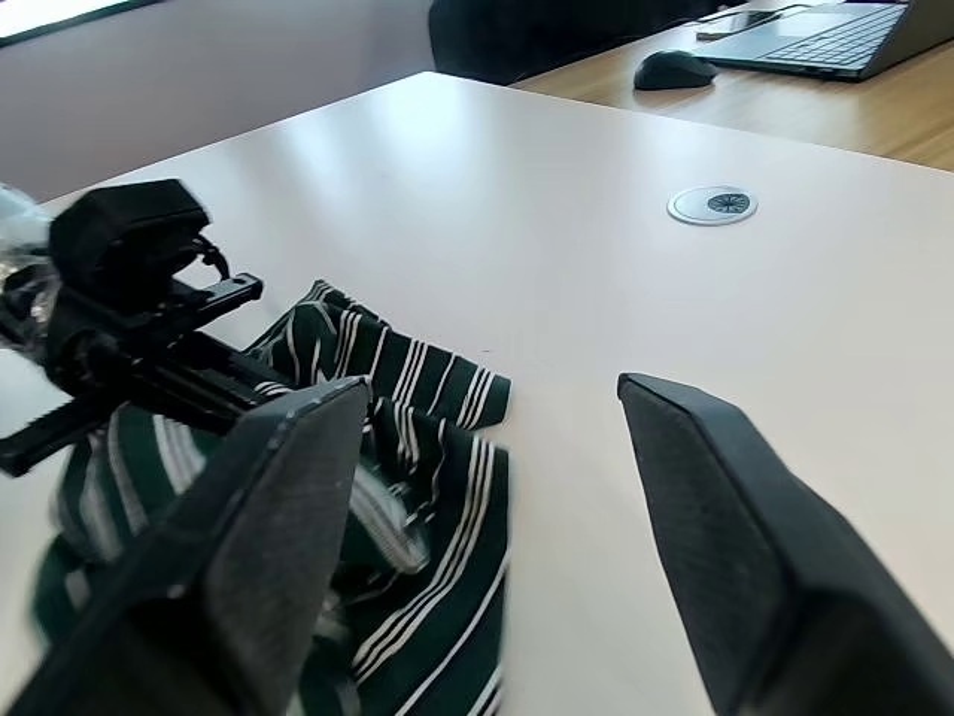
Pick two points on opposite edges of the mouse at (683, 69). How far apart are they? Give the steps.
True size ≈ 9.5 cm
Edge pixels: (635, 72), (715, 68)
Apparent size = √((715 − 635)² + (72 − 68)²) = 80 px
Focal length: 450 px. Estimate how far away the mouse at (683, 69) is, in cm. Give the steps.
Depth = focal length × true size / apparent size = 450 × 9.5 / 80 = 53.4 cm
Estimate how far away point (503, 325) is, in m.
0.278
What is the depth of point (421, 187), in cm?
47.2
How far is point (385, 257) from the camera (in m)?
0.377
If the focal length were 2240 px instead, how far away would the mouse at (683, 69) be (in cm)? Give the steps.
Depth = focal length × true size / apparent size = 2240 × 9.5 / 80 = 266.0 cm
